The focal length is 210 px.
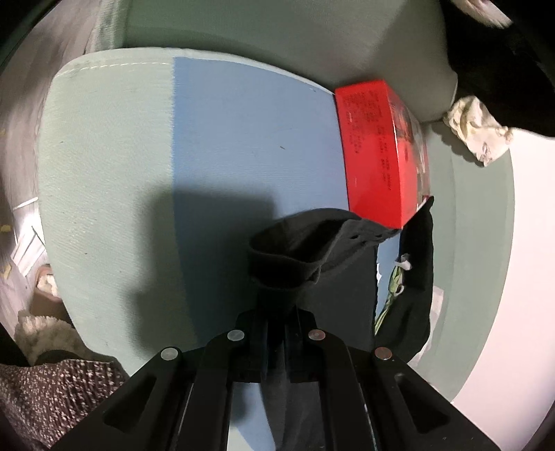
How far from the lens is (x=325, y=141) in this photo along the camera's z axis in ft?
0.70

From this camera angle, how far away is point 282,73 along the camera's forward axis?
16.3cm

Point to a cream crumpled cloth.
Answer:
(478, 132)

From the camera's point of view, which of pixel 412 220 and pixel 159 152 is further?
pixel 412 220

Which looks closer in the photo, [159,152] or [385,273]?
[159,152]

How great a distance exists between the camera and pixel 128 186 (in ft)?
0.30

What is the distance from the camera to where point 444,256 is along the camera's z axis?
1.549 ft

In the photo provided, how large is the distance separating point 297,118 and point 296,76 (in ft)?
0.18

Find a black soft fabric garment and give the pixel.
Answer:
(305, 250)

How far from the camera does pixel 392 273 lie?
40.1 centimetres

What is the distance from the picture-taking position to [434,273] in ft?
1.63

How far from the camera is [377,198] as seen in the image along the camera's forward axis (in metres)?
0.22

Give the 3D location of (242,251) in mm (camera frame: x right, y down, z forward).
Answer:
(-24, 10, 147)

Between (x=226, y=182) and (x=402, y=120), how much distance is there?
246 millimetres

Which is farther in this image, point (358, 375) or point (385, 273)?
point (385, 273)

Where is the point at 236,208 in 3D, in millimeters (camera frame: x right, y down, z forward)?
(-28, -19, 142)

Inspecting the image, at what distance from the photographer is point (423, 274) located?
1.240ft

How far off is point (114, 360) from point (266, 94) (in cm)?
22.0

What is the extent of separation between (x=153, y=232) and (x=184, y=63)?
4.59 inches
